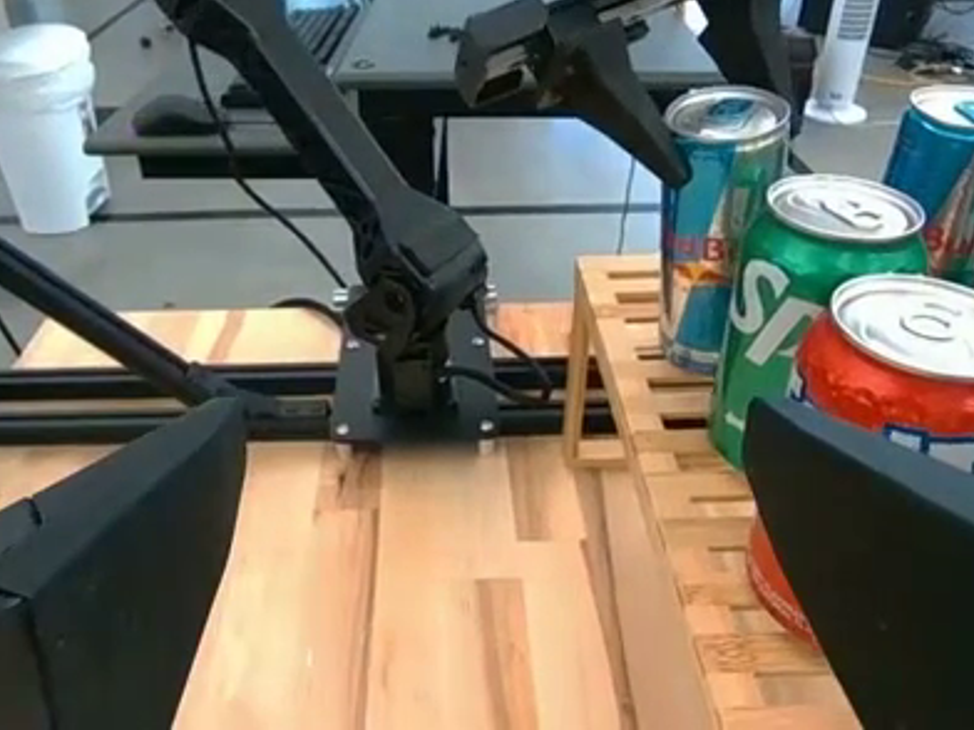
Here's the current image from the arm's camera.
**Question:** Pulling the front-row green can @ (836,232) toward the side edge of the photo it's farthest from: right or left?
**Answer:** left

**Question:** If the image is revealed gradually from the bottom up, which of the front-row green can @ (836,232) or the orange-red can @ (918,353) appears first?
**Answer:** the orange-red can

**Question:** From the camera's perspective, should a hand pushing the front-row green can @ (836,232) sideways toward the gripper start on its right or left side?
**Answer:** right

